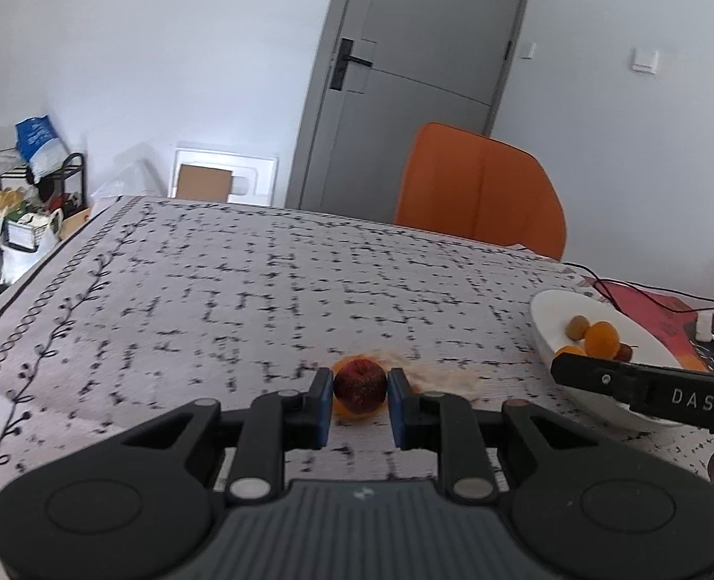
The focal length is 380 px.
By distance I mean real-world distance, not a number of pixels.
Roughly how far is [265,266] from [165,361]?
0.505 feet

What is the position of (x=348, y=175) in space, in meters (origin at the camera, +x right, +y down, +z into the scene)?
(-0.039, -0.518, 1.666)

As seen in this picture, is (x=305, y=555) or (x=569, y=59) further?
(x=569, y=59)

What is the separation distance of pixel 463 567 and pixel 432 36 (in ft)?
5.92

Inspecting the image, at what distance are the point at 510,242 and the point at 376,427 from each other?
0.77 metres

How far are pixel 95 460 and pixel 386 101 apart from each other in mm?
1708

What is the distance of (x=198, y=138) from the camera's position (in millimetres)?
1464

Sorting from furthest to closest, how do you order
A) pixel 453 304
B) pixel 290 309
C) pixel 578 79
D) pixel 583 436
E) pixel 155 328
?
pixel 578 79 → pixel 453 304 → pixel 290 309 → pixel 155 328 → pixel 583 436

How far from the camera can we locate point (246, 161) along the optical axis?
5.058ft

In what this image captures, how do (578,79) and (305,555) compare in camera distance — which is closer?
(305,555)

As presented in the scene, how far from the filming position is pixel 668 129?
0.73 m

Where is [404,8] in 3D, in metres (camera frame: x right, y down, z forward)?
(0.202, -1.214, 1.306)

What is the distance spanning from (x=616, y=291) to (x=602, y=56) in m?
0.99

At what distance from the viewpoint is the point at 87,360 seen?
189 millimetres

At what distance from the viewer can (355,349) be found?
267mm

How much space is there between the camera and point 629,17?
0.77m

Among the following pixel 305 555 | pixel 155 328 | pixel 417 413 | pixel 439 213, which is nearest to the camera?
pixel 305 555

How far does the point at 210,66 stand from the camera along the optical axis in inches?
51.68

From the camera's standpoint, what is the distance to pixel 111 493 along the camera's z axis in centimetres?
5.0

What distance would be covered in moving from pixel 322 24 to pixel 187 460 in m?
1.68

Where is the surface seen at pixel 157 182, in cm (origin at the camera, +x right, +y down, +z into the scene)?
(-88.9, -47.6, 147.8)

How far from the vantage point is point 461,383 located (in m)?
0.26

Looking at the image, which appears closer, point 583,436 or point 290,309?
point 583,436
